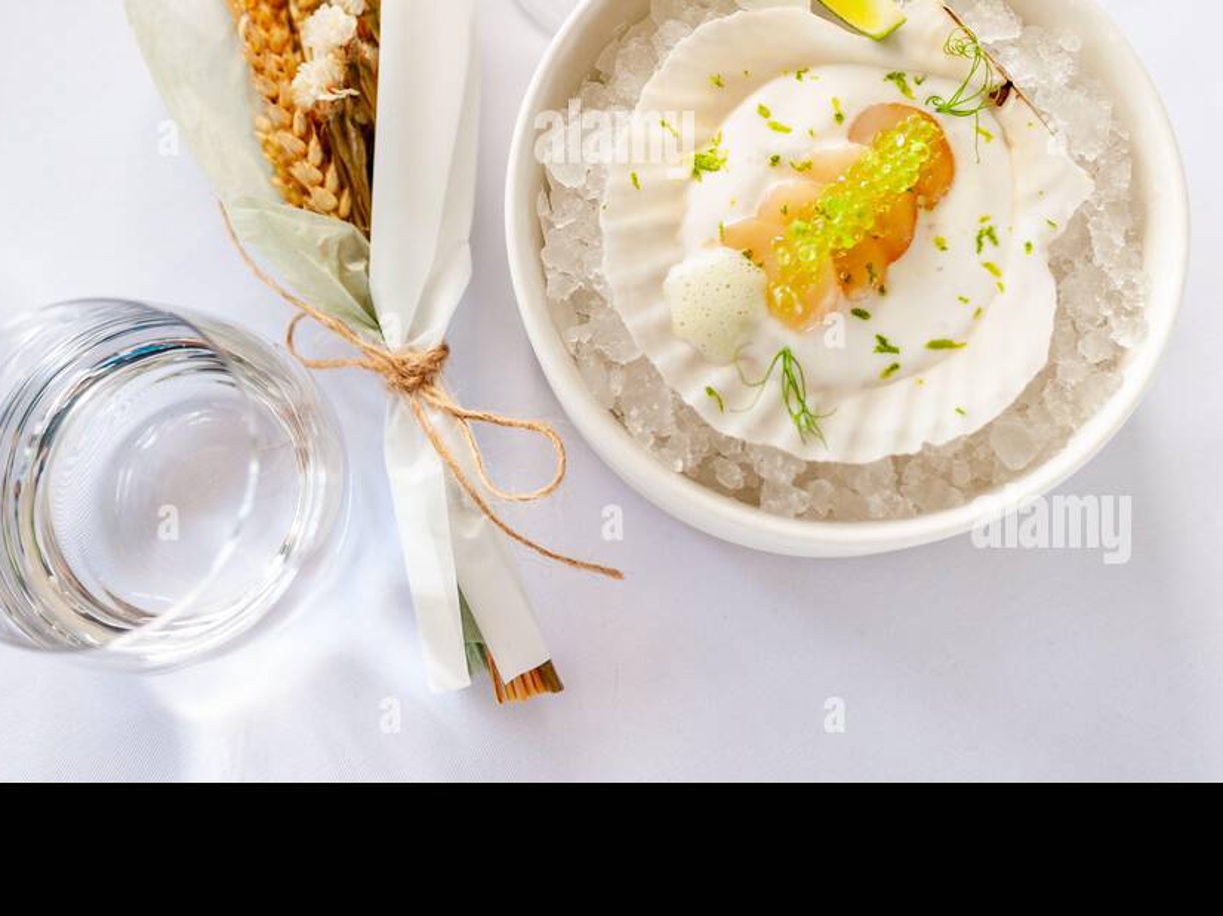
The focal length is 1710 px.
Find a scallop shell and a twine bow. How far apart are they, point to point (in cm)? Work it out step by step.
Scallop shell: pixel (883, 401), depth ≈ 37.6 cm
Twine bow: pixel (424, 406), depth ≈ 40.3 cm
Offset in the image plane ≈ 10.4 cm
Depth offset = 40.3 - 37.6 = 2.7 cm
Distance = √(offset in the image plane² + depth offset²) = √(10.4² + 2.7²) = 10.7 cm
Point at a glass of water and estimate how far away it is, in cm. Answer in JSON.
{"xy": [126, 484], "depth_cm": 42.3}
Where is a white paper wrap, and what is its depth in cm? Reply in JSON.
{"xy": [403, 227], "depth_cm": 40.2}
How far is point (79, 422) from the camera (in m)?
0.421
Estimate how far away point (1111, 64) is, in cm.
38.5
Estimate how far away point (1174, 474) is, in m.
0.431
